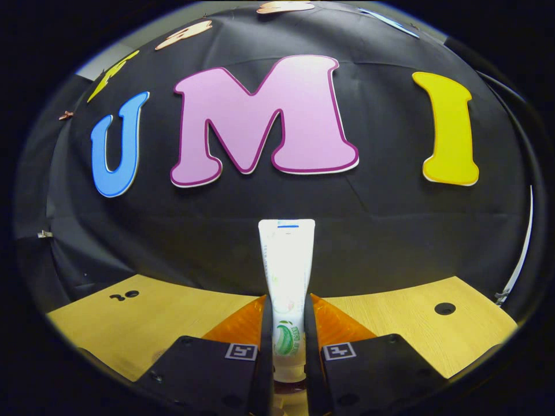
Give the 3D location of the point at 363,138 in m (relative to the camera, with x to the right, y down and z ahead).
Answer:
(0.149, -0.140, 0.284)

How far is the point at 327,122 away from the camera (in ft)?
0.93

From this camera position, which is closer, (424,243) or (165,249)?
(424,243)

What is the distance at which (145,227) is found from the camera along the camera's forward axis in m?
0.43

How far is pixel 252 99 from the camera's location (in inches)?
11.20

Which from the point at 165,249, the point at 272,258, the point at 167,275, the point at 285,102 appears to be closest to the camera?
the point at 272,258

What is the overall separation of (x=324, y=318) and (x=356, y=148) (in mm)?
296

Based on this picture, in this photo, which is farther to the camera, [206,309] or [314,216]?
[206,309]

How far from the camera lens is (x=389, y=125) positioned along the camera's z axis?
0.27 metres

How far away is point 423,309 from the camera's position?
25.8 centimetres

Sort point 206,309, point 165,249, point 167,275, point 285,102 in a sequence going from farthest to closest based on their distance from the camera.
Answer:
1. point 167,275
2. point 165,249
3. point 206,309
4. point 285,102

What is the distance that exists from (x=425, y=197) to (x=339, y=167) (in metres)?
0.20

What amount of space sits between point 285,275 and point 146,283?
670mm

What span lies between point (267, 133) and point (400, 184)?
0.27 m

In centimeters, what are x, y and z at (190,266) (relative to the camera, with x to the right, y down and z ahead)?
(-24.2, 17.9, 45.4)

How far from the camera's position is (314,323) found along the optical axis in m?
0.09

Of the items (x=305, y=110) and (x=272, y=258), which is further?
(x=305, y=110)

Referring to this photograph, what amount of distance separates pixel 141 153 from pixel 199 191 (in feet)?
0.66

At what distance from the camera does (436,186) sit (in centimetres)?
27.7

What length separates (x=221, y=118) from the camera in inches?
11.76

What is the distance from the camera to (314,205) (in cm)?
33.5

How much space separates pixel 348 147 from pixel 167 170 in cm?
36.2

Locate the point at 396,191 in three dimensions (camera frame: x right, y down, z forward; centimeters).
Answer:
(22.4, -3.7, 30.0)
